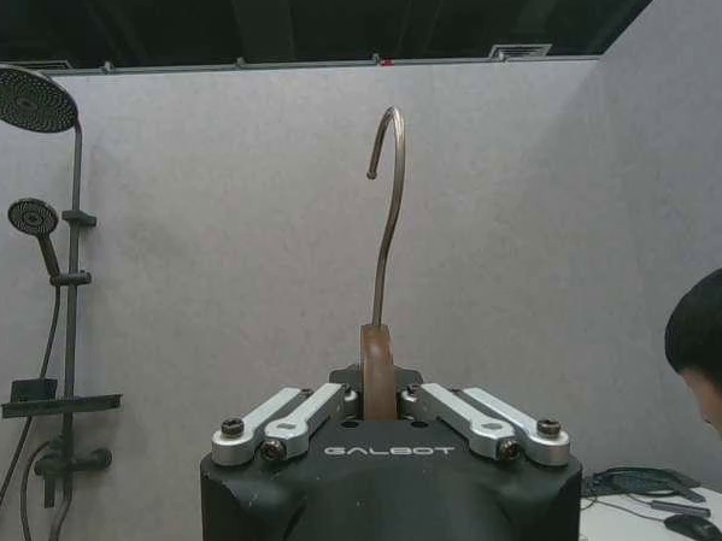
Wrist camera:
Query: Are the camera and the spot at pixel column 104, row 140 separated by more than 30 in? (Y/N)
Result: Y.
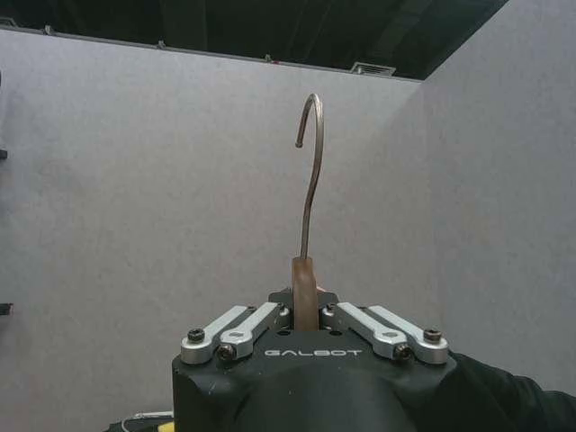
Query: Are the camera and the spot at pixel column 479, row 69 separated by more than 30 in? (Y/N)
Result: Y.
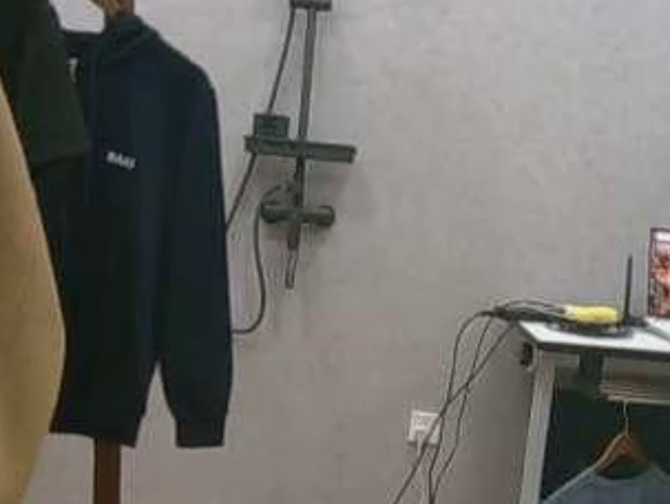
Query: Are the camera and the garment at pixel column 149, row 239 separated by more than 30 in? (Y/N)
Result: Y.
